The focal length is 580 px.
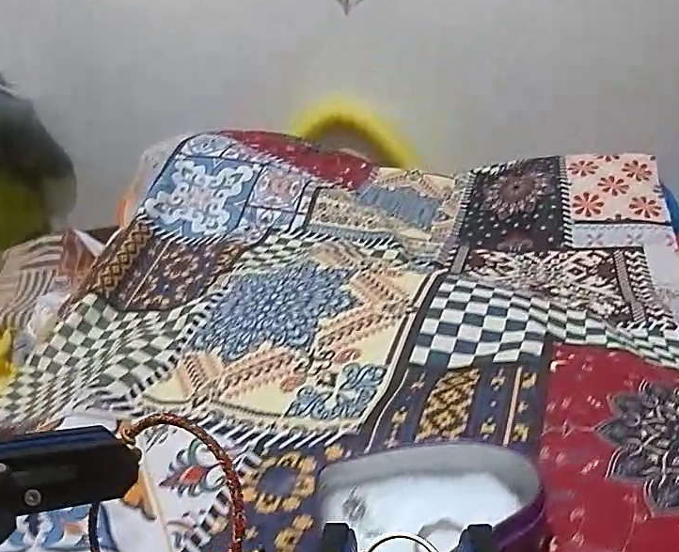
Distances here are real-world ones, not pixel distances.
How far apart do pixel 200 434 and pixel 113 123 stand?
1.552 meters

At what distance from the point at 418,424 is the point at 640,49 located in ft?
4.278

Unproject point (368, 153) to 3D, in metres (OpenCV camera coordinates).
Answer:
(0.070, -0.322, 1.505)

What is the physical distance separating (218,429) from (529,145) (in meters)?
1.273

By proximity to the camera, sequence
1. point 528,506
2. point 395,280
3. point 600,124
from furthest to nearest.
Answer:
point 600,124
point 395,280
point 528,506

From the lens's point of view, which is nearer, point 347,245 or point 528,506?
point 528,506

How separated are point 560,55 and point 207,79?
90.8cm

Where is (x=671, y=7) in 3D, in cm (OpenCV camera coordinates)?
(75.7, -69.8, 113.7)

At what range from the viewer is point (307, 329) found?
0.407 meters

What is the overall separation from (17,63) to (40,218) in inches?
20.99

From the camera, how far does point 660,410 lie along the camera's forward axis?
276 mm

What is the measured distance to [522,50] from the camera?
1298 mm

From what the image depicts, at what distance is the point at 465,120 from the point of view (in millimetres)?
1418

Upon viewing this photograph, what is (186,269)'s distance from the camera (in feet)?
2.071

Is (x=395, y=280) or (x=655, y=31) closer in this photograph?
(x=395, y=280)

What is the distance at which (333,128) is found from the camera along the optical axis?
1.494 m

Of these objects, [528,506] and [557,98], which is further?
[557,98]

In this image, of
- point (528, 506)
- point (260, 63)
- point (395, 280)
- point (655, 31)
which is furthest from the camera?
point (260, 63)

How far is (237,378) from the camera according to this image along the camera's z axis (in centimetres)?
37.2

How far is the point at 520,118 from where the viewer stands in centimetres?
137.7

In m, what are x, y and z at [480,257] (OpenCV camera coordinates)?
(0.159, -0.024, 0.652)

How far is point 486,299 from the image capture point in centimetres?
41.6

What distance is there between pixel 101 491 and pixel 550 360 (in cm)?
26.9
